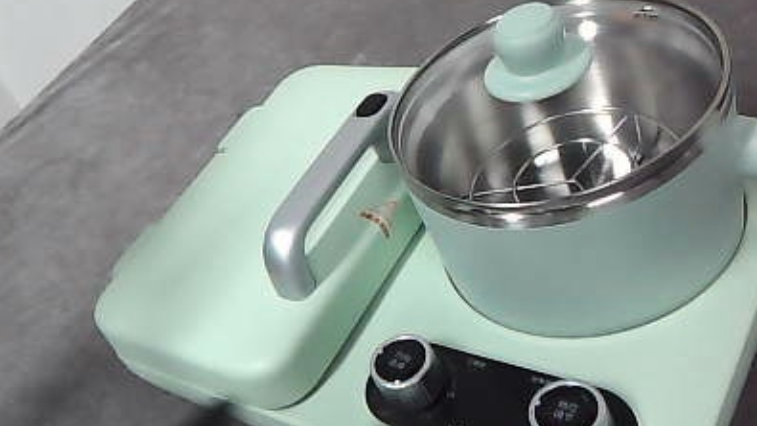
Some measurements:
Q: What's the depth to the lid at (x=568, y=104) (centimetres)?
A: Depth: 40.5 centimetres.
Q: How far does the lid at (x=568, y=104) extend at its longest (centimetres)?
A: I'd say 15.3 centimetres.
